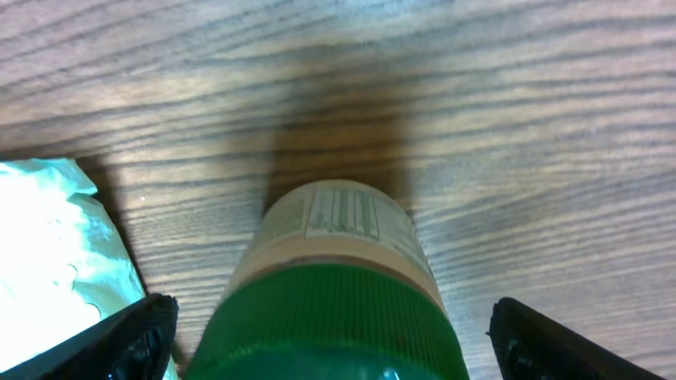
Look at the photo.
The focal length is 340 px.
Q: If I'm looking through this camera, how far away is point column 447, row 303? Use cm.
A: 15.4
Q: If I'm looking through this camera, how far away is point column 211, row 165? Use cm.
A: 13.6
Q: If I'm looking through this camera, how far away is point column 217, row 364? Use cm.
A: 6.1
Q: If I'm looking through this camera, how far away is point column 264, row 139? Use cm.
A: 13.1
